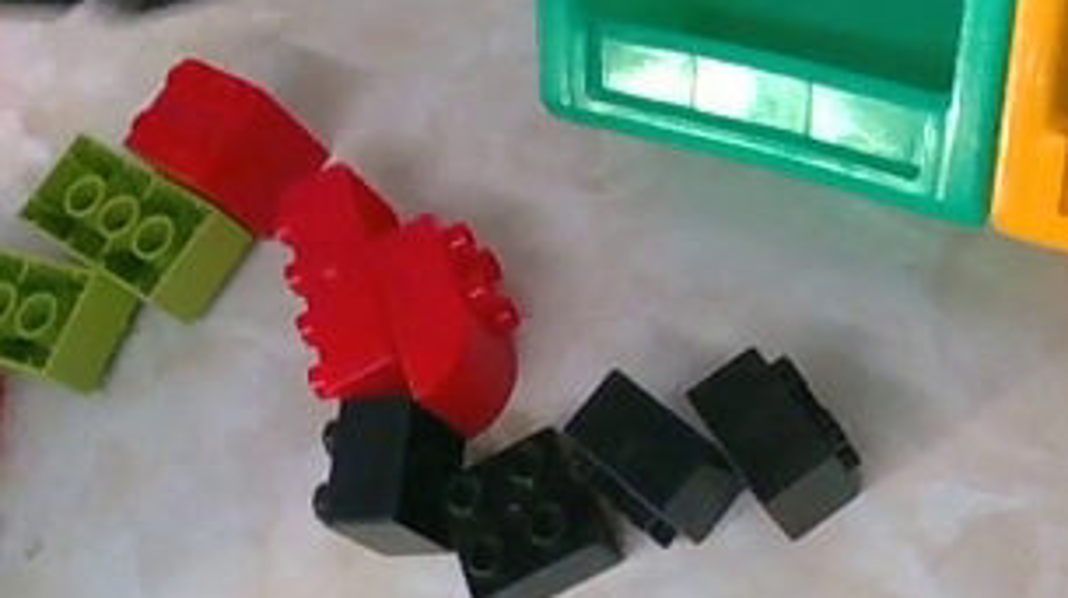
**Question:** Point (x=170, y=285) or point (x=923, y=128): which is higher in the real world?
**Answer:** Point (x=923, y=128) is higher.

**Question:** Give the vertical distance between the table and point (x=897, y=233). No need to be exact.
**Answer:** It's 0 centimeters up.

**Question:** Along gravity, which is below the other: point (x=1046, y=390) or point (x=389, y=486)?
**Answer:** Point (x=1046, y=390) is lower.

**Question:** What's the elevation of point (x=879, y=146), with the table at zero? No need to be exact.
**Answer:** It's 4 centimeters up.

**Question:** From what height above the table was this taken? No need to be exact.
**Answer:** The camera is at 31 centimeters.

